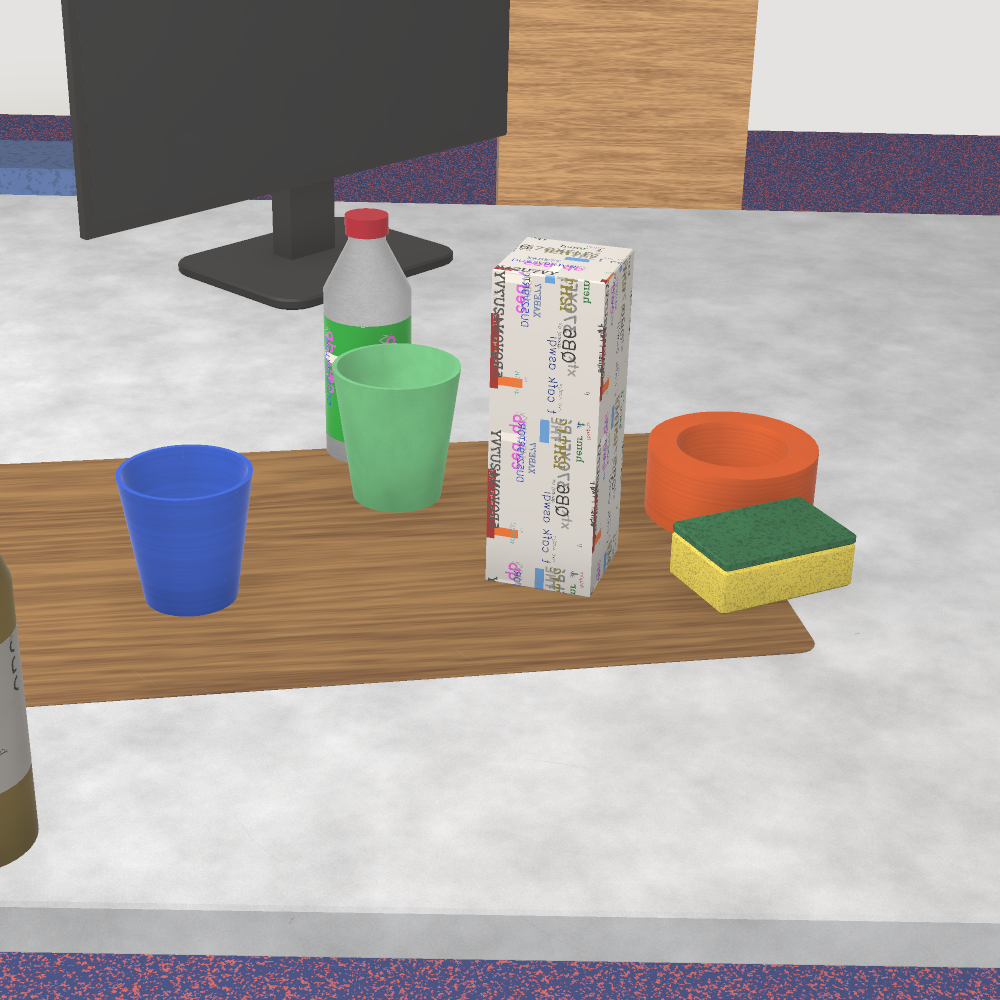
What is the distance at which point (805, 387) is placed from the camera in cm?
141.5

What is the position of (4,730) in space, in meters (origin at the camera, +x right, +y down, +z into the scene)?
(-0.227, 0.105, 0.814)

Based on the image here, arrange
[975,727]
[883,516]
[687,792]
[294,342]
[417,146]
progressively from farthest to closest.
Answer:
[417,146]
[294,342]
[883,516]
[975,727]
[687,792]

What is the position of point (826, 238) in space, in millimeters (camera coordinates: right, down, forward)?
(327, -262, 1782)

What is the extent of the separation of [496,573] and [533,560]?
0.027 meters

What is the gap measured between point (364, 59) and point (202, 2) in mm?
198

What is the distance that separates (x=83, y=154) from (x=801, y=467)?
648mm

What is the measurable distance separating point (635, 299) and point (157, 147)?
1.438 ft

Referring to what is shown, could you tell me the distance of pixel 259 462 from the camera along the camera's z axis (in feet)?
4.134

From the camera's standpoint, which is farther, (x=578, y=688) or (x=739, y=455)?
(x=739, y=455)

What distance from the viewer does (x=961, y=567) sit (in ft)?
3.735

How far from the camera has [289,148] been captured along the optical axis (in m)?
1.590

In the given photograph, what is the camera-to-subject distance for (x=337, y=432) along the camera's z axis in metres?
1.258

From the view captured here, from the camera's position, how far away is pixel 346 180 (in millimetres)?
4914

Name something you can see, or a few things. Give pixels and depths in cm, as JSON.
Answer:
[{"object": "box", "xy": [557, 413], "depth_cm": 104.5}]

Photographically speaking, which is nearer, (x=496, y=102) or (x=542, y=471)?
(x=542, y=471)

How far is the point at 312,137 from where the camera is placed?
1607mm

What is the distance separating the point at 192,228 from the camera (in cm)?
176.4
